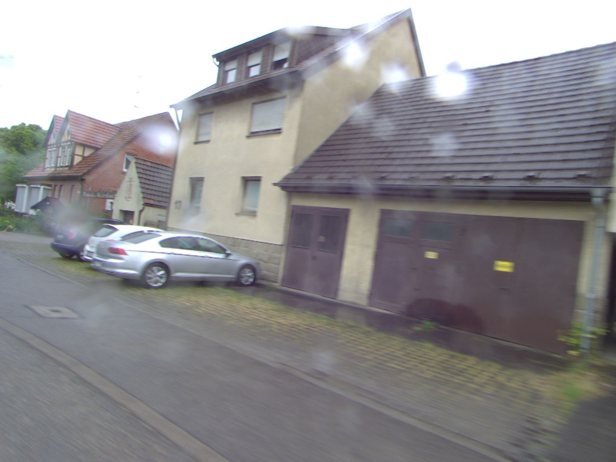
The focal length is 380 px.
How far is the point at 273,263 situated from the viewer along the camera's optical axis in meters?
12.9

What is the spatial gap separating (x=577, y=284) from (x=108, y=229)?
43.1 ft

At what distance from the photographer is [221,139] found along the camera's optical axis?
51.9ft

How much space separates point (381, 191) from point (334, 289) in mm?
3131

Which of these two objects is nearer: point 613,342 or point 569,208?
point 569,208

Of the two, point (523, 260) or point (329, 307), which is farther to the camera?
point (329, 307)

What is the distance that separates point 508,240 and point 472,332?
2.11m

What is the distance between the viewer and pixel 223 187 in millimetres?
15344

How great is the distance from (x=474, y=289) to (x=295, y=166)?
22.8 feet

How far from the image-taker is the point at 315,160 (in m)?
12.9

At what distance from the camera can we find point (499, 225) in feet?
26.6

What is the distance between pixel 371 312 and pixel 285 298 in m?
2.39

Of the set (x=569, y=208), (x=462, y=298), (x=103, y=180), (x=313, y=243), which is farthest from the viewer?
(x=103, y=180)

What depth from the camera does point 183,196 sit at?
17403 mm

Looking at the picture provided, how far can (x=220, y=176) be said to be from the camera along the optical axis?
1558 centimetres

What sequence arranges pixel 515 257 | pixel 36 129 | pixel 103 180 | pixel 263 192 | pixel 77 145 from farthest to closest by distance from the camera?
1. pixel 36 129
2. pixel 77 145
3. pixel 103 180
4. pixel 263 192
5. pixel 515 257

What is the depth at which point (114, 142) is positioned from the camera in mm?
30218

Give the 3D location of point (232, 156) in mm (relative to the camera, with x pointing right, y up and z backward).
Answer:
(-2929, 2799, -15185)

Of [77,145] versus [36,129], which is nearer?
[77,145]

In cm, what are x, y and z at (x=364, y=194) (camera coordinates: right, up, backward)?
(159, 97, -1058)

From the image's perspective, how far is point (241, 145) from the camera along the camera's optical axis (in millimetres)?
14813

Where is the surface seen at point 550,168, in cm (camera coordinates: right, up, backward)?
(497, 123, -756)

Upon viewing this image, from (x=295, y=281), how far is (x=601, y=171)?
8.31 meters
